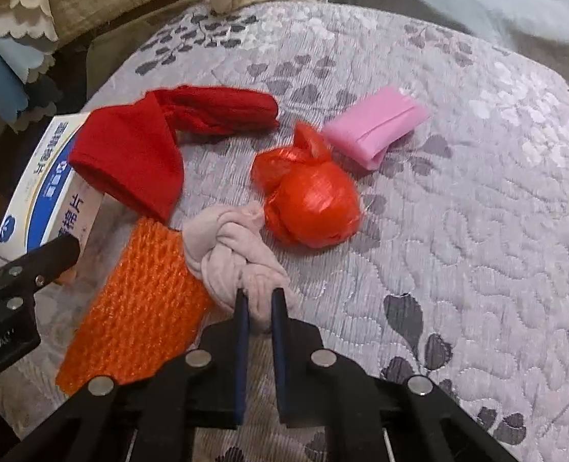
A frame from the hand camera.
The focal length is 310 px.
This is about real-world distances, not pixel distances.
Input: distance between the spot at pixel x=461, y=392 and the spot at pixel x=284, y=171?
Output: Roughly 16.9 centimeters in a straight line.
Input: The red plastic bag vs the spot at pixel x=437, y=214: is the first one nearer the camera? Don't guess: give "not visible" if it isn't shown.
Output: Yes
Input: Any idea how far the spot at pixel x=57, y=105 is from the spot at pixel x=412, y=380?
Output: My estimate is 61.6 centimeters.
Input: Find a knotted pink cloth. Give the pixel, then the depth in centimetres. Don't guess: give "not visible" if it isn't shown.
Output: x=237, y=250, 13.7 centimeters
